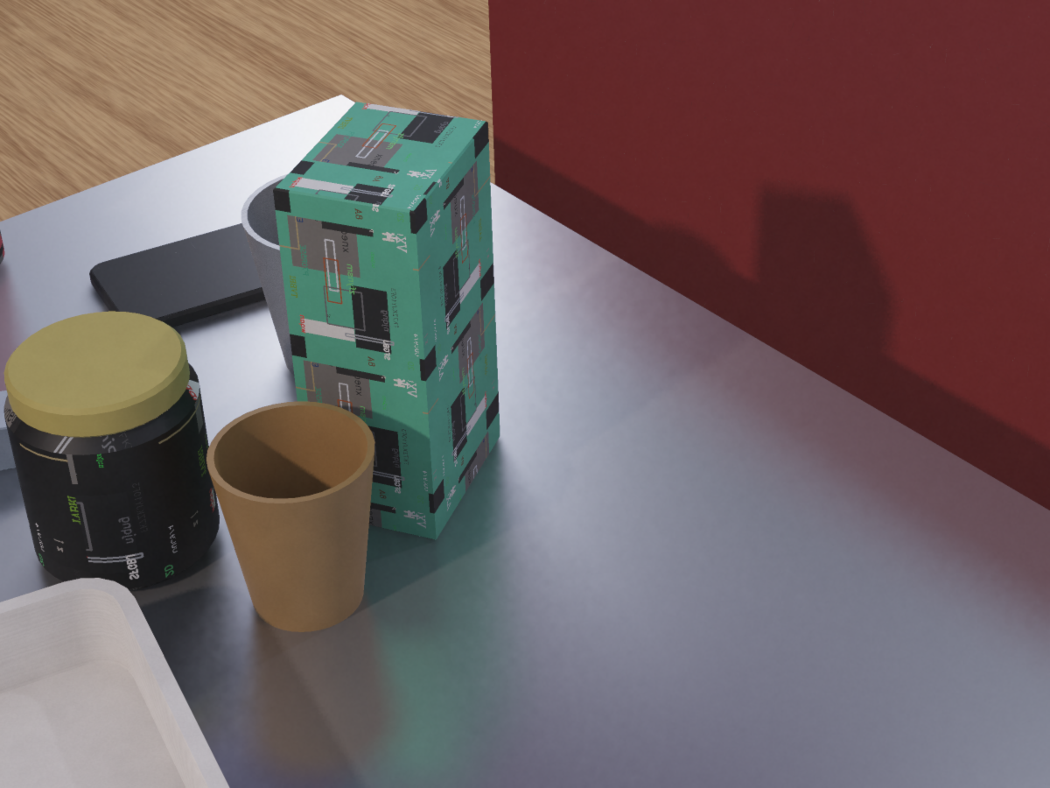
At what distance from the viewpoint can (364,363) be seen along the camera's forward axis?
31.93 inches

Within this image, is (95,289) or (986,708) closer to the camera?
(986,708)

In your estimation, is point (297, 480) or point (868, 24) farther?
point (868, 24)

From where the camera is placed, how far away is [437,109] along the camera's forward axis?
2575 mm

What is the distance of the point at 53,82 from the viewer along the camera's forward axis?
8.754 ft

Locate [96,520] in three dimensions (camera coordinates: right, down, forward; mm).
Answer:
(-183, 54, 802)

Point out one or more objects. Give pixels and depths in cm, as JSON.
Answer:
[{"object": "box", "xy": [397, 299], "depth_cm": 78.5}, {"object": "jar", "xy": [111, 449], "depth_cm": 78.3}]

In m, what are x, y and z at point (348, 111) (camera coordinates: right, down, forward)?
(-0.078, -0.124, 0.829)

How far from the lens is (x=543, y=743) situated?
75.3 cm

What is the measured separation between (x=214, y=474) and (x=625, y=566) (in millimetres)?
190

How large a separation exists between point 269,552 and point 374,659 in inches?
2.57

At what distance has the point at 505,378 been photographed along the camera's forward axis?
0.960 meters

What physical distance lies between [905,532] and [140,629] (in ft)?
1.129

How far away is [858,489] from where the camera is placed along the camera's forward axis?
2.886 feet

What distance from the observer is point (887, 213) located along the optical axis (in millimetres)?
1063

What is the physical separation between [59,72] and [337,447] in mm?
2030

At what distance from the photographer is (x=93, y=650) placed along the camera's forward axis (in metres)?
0.788

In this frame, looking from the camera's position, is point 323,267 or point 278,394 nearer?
point 323,267
